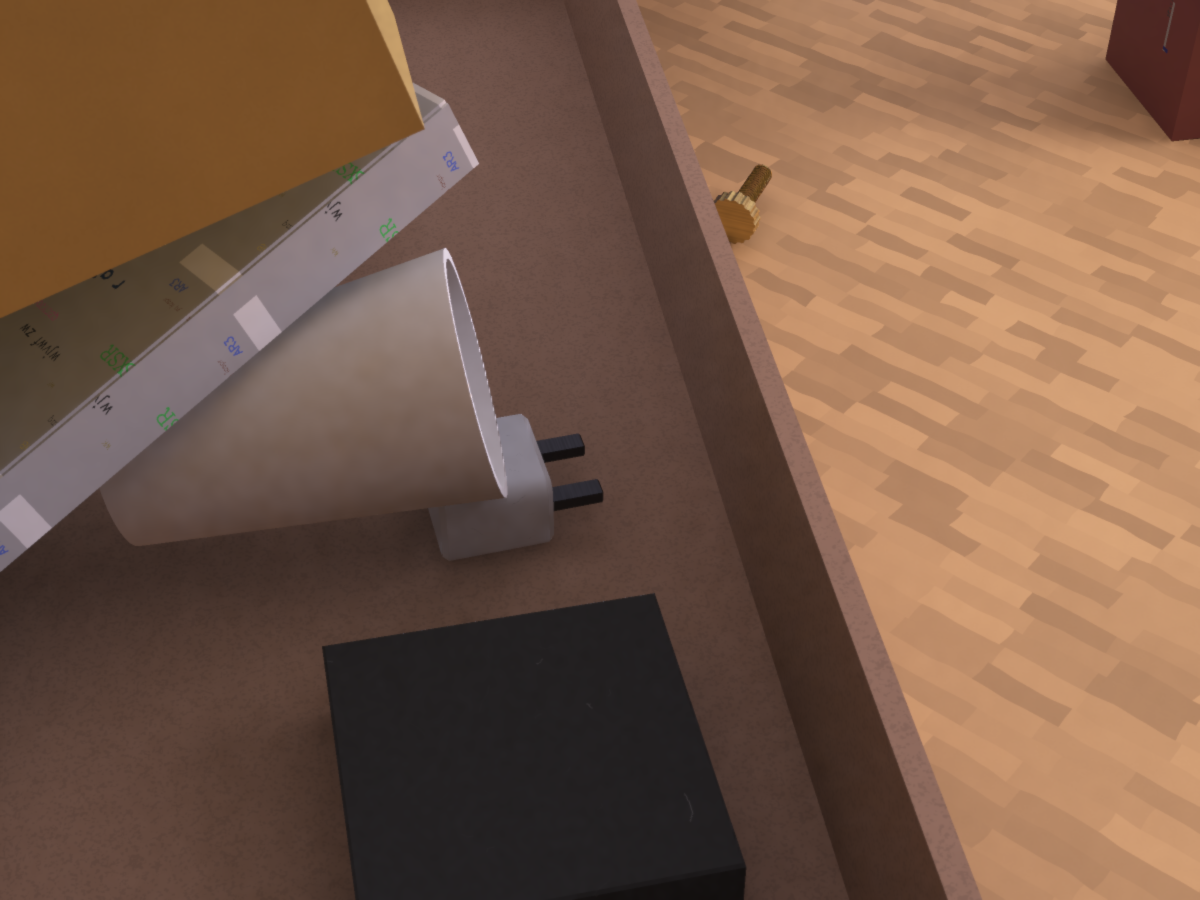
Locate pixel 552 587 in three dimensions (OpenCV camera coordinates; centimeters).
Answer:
(-1.4, 4.1, 52.1)

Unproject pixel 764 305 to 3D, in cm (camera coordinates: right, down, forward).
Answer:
(5.9, -5.2, 63.0)

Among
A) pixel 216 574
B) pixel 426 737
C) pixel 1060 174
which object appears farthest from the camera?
pixel 1060 174

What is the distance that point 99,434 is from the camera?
0.450 metres

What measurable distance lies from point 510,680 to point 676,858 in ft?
0.226

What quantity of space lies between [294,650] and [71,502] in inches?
3.21

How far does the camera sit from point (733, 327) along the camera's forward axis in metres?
0.502

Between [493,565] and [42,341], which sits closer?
[42,341]

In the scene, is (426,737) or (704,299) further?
(704,299)

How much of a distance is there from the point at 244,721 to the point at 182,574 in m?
0.063

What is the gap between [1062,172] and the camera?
0.695m

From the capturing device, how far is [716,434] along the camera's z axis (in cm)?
54.6

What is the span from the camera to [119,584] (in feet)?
1.714

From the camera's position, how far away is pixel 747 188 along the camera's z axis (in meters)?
0.663

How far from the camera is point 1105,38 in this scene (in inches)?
30.60

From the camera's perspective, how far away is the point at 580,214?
26.35 inches

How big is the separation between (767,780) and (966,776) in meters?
0.054
